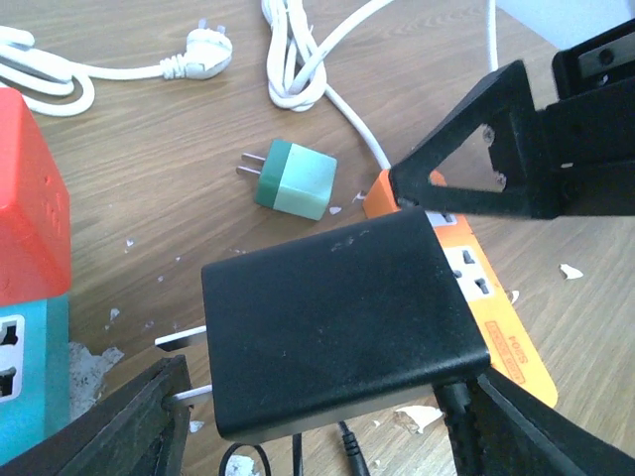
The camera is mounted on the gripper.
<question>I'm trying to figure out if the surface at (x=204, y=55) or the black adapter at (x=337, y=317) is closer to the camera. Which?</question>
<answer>The black adapter at (x=337, y=317) is closer.</answer>
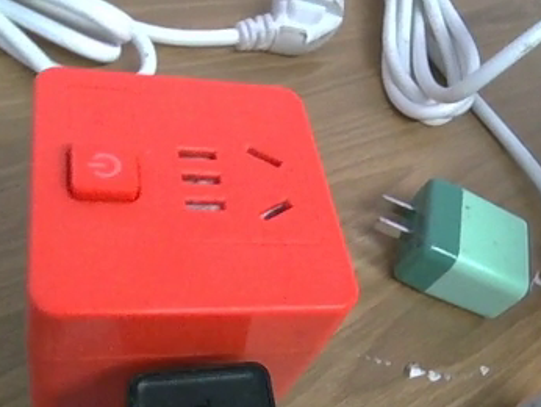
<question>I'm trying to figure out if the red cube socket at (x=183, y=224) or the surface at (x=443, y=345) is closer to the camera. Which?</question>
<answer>The red cube socket at (x=183, y=224) is closer.</answer>
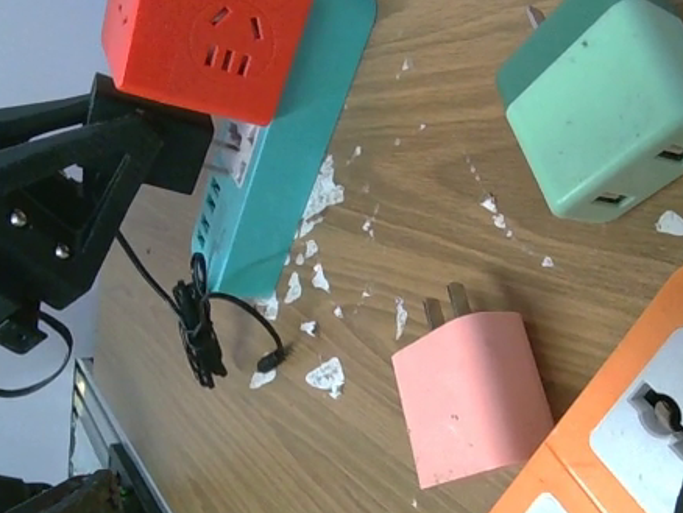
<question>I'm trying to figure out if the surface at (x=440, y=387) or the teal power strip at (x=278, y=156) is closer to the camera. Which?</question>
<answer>The surface at (x=440, y=387) is closer.</answer>
